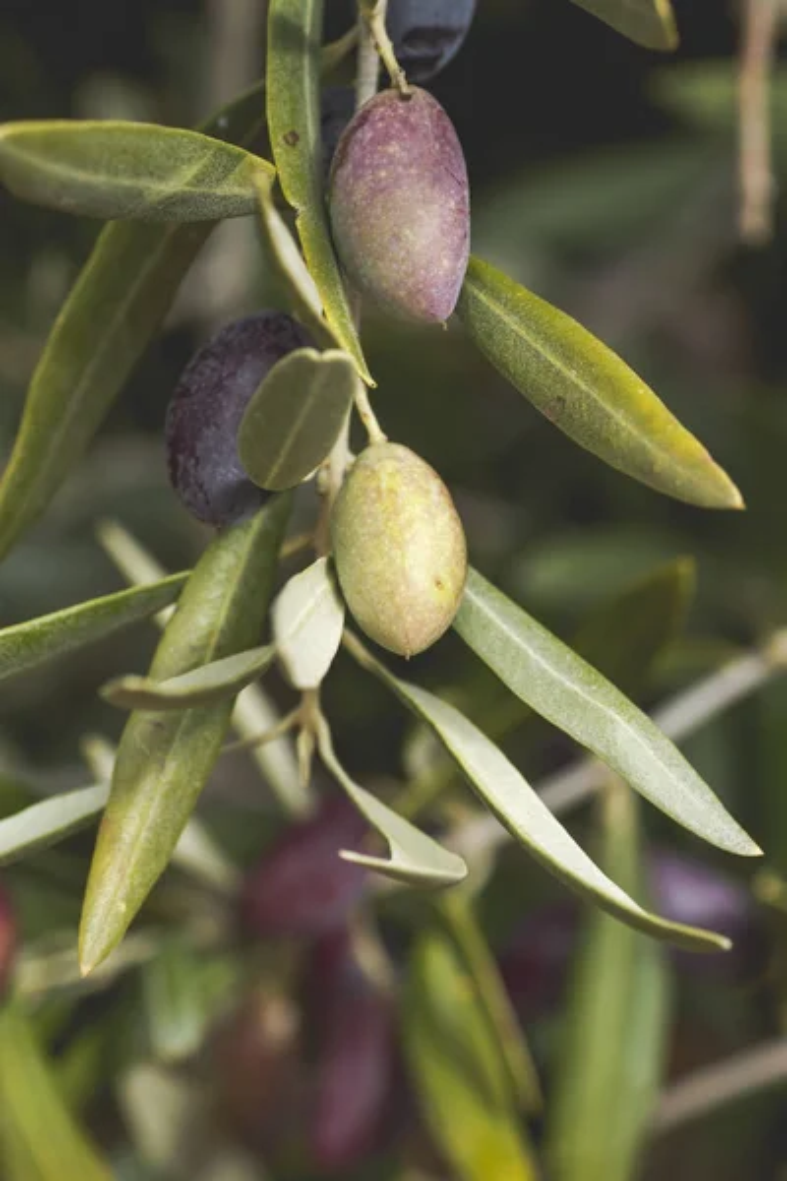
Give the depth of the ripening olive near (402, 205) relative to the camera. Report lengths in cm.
21.6

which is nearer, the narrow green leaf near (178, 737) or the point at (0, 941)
narrow green leaf near (178, 737)

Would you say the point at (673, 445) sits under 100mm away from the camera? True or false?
False

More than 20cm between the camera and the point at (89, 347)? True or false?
True

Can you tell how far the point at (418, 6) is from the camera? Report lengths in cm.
23.9

